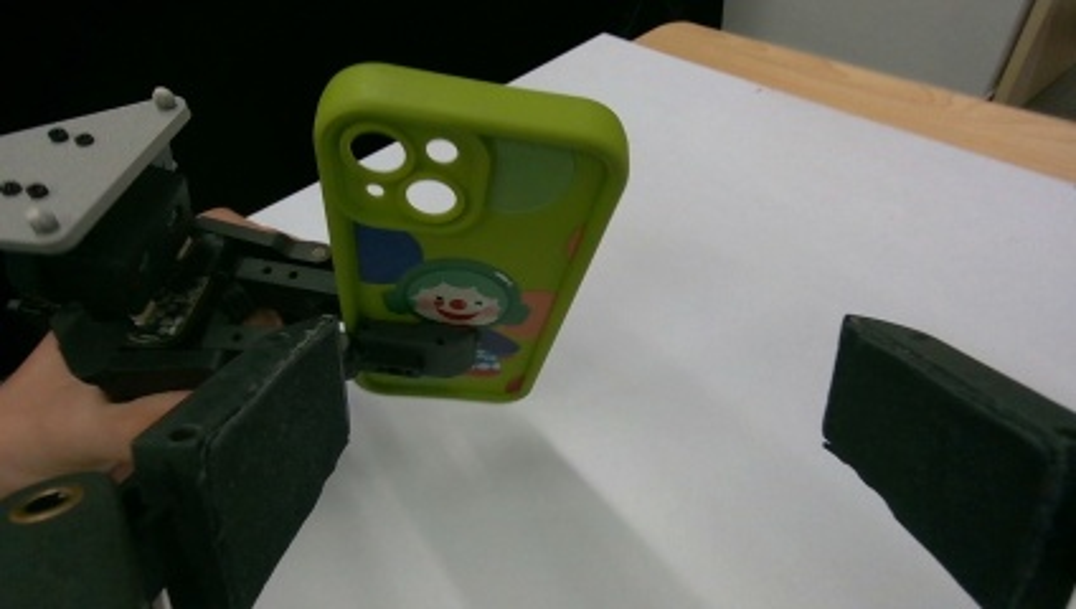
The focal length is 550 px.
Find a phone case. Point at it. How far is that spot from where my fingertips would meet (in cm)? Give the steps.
Where the fingertips would meet: pixel (579, 345), depth: about 11.2 cm
Phone case: pixel (468, 211), depth: about 15.1 cm
Ahead = object depth - fingertip depth = 15.1 - 11.2 = 3.9 cm
Right of the fingertips: about -2.7 cm
Down from the fingertips: about -3.4 cm
Straight-line distance = sqrt(ahead^2 + right^2 + down^2) = sqrt(3.9^2 + (-2.7)^2 + (-3.4)^2) = 5.8 cm
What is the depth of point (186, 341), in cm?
18.5
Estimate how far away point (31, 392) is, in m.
0.18
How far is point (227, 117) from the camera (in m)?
0.98
